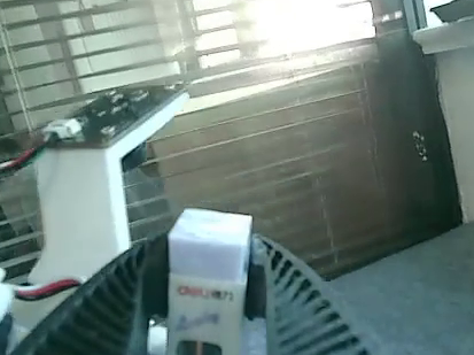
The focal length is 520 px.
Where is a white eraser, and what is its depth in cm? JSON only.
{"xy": [207, 309], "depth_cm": 11.3}
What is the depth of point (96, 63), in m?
0.606
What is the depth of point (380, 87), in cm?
70.1
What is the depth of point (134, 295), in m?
0.102
